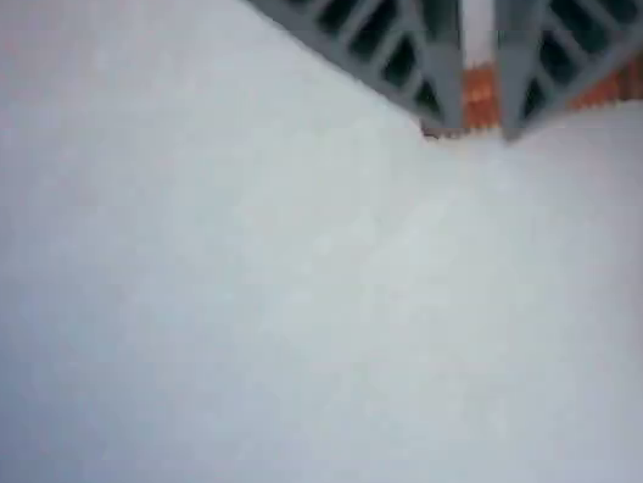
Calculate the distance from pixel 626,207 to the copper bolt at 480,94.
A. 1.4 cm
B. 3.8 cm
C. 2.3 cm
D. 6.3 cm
D.
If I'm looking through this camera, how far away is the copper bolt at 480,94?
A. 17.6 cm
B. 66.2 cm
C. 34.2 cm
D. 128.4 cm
A.
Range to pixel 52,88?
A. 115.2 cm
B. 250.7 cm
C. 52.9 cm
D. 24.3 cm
D.
